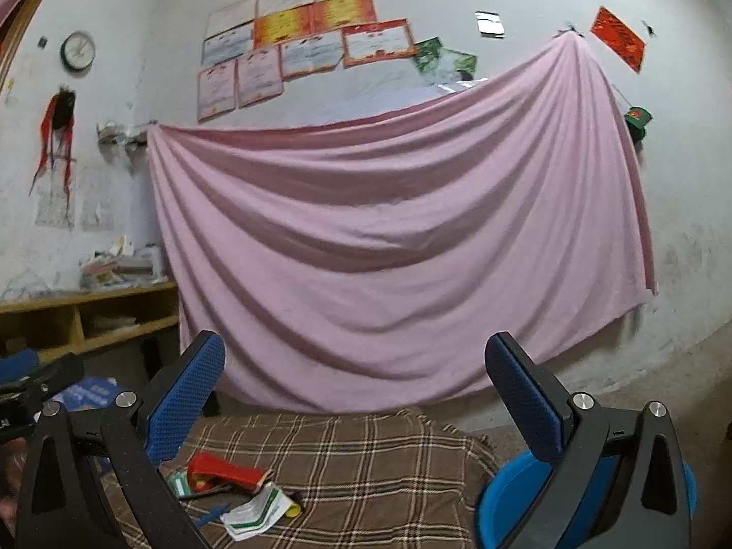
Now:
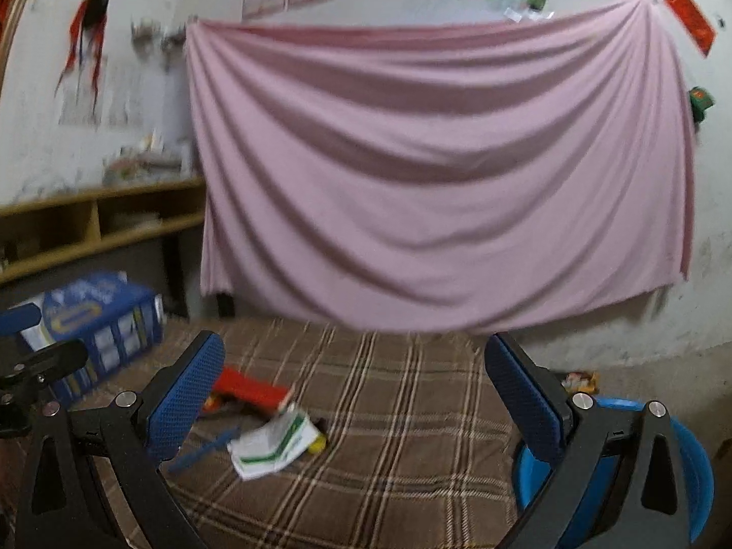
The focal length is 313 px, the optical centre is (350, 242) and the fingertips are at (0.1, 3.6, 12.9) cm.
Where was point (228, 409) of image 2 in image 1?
[218, 490]
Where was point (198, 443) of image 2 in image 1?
[196, 516]
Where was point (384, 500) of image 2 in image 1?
[350, 547]
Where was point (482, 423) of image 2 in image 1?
[434, 481]
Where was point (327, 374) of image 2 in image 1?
[298, 455]
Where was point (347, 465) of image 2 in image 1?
[319, 525]
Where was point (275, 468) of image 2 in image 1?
[260, 531]
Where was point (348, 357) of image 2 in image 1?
[315, 441]
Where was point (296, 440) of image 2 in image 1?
[275, 508]
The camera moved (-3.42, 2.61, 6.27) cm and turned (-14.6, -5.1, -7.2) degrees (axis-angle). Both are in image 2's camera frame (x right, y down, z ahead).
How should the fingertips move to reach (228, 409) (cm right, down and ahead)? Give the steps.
Match in image 1: (218, 490)
Lens distortion: too large to triangulate
Estimated depth ≈ 24.6 cm
Right of the camera ≈ -11.4 cm
Down from the camera ≈ 15.7 cm
From the fingertips = (right, down, depth) - fingertips = (-11.4, 15.7, 24.6) - (0.1, 3.6, 12.9) = (-11.5, 12.1, 11.7) cm
Between the fingers? no
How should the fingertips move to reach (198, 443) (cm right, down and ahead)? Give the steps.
Match in image 1: (196, 516)
Lens distortion: too large to triangulate
Estimated depth ≈ 19.8 cm
Right of the camera ≈ -12.7 cm
Down from the camera ≈ 16.8 cm
From the fingertips = (right, down, depth) - fingertips = (-12.7, 16.8, 19.8) - (0.1, 3.6, 12.9) = (-12.8, 13.2, 6.9) cm
Between the fingers? no
